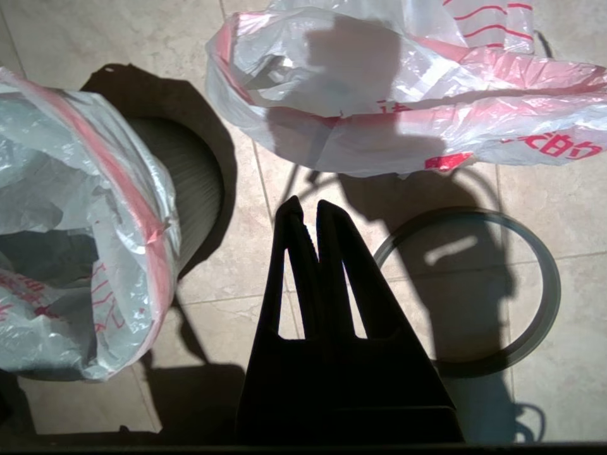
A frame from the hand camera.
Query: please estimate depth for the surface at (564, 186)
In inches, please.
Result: About 21.0 in.
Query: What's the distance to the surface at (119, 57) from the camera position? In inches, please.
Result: About 20.4 in.
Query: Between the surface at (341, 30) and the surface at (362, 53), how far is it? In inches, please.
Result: About 1.1 in.
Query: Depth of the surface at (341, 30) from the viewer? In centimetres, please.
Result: About 33.5 cm.
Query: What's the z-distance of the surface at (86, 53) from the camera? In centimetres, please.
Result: About 51.7 cm.
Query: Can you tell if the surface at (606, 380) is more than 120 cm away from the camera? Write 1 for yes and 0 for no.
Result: 0
